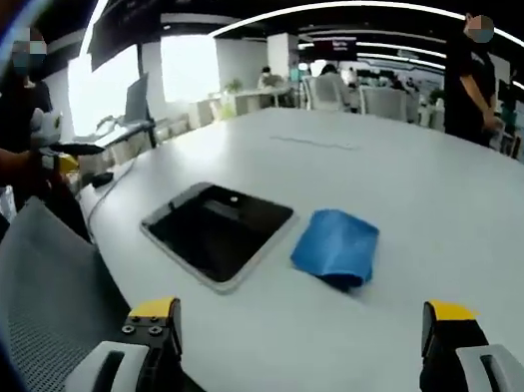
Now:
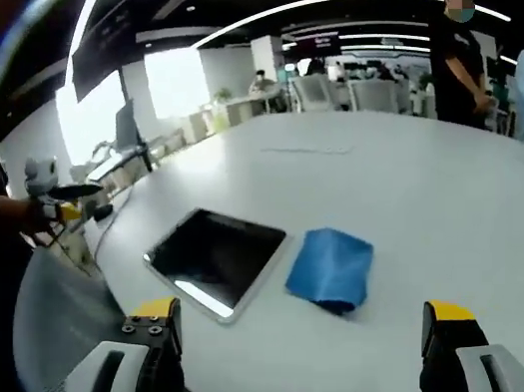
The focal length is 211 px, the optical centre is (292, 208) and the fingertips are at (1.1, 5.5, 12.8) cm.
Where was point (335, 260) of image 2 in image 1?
[342, 238]
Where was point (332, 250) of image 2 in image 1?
[340, 229]
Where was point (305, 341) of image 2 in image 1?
[308, 316]
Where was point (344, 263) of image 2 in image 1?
[352, 242]
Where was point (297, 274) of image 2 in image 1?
[303, 249]
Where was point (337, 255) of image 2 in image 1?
[345, 234]
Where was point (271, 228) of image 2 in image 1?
[279, 205]
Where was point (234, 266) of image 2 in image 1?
[235, 240]
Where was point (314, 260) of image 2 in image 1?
[321, 237]
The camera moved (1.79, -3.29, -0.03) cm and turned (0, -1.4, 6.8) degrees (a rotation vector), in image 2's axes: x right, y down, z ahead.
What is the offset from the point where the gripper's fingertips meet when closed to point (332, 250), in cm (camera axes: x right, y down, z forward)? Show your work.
Same point in image 1: (340, 229)
Lens distortion: small
Without the rotation = (340, 229) rotated by (0, 1.4, -6.8) degrees = (348, 223)
Parallax in y = 223 - 250 = -27 px
Pixels from centre = 223 - 208 = 15 px
Depth = (focal length × move down - pixels from centre × move ahead) / parallax = (211 × (-3.29) - 15 × (-0.03)) / (-27) = (-694.19 - (-0.45)) / (-27) = -693.74 / (-27) = 25.7 cm
Right of the camera ≈ 5.1 cm
Down from the camera ≈ 5.3 cm
From the fingertips = (right, down, depth) - fingertips = (5.1, 5.3, 25.7) - (1.1, 5.5, 12.8) = (4.0, -0.2, 12.9) cm
Would closing now pinch that exact spot? no
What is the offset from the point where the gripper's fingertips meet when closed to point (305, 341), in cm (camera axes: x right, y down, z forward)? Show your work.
Same point in image 1: (308, 316)
Lens distortion: too large to triangulate
Depth ≈ 18.0 cm
Right of the camera ≈ 1.3 cm
Down from the camera ≈ 13.3 cm
From the fingertips = (right, down, depth) - fingertips = (1.3, 13.3, 18.0) - (1.1, 5.5, 12.8) = (0.2, 7.8, 5.2) cm
Would closing now pinch that exact spot? no
